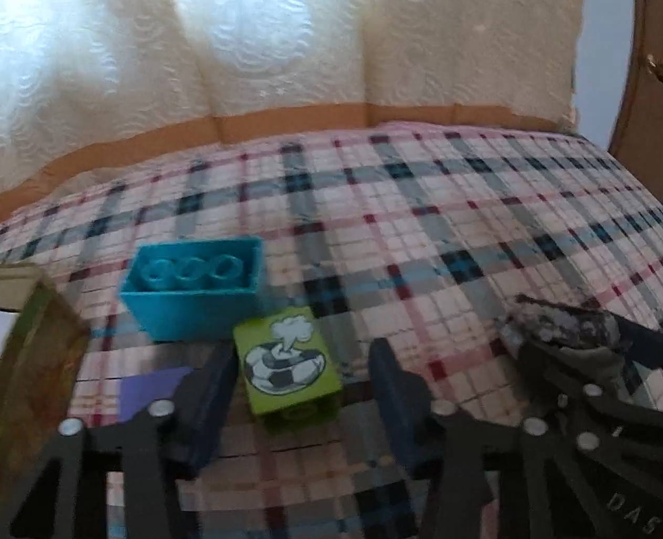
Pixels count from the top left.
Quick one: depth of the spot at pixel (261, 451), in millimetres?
approx. 113 mm
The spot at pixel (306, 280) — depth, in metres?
approx. 0.174 m
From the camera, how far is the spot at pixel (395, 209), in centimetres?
approx. 21.6 cm
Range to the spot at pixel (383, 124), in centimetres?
approx. 30.5 cm
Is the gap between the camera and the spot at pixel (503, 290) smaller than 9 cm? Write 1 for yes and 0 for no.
0
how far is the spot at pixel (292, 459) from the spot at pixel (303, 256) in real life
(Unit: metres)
approx. 0.112 m
